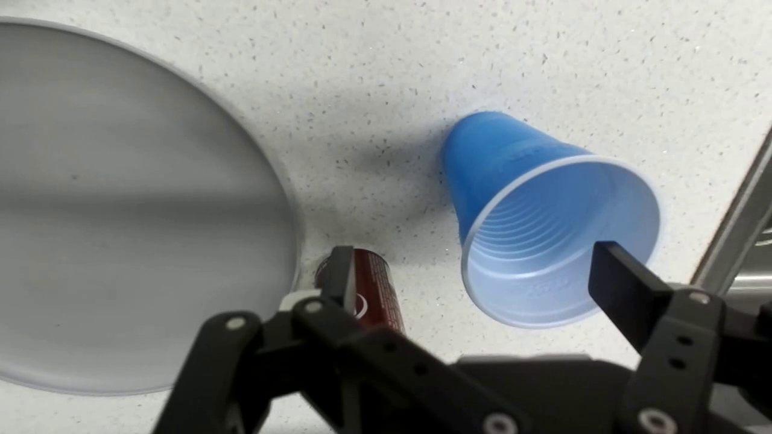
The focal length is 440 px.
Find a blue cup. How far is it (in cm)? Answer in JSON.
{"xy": [540, 216], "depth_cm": 25.7}
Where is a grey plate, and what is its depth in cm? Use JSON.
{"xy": [148, 228], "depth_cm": 28.6}
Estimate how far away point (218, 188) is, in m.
0.279
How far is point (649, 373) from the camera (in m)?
0.079
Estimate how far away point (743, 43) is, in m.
0.286
